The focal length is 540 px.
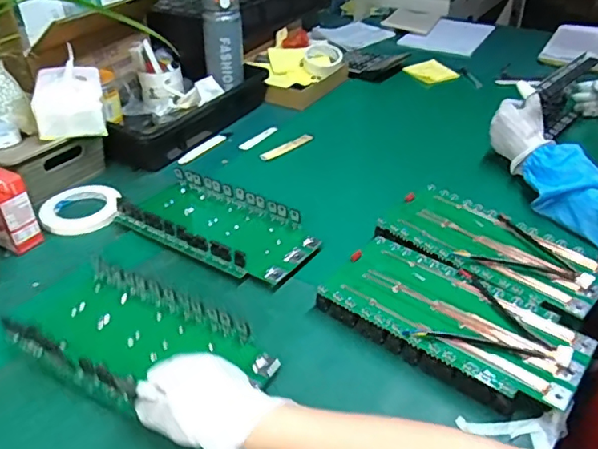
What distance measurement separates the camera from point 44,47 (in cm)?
88.4

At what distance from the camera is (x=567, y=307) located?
0.605m

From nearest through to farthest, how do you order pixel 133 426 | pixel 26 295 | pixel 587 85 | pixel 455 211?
pixel 133 426 < pixel 26 295 < pixel 455 211 < pixel 587 85

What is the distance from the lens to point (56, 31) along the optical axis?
2.878 feet

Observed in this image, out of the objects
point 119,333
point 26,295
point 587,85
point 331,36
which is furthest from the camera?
point 331,36

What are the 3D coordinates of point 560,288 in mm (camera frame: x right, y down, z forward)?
(308, 75, 625)

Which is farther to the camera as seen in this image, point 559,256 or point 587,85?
point 587,85

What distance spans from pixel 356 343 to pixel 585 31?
1208mm

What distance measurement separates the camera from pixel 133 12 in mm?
1102

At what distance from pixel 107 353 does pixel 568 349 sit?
481mm

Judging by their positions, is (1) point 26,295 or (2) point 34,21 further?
(2) point 34,21

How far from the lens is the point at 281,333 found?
0.609 m

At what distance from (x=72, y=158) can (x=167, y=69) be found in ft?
1.054

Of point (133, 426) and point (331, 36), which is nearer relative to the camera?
point (133, 426)

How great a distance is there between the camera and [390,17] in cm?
164.8

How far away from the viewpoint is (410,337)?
57.2 cm

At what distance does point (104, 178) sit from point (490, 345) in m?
0.649

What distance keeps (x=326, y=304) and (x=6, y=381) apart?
1.136 ft

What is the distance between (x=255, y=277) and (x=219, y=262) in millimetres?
54

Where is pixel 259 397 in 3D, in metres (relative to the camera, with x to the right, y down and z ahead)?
(-0.034, 0.147, 0.470)

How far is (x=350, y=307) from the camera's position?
2.021 feet

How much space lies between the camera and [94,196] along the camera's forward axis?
0.848 meters

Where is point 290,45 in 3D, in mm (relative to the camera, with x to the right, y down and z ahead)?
(-20, -431, 1291)
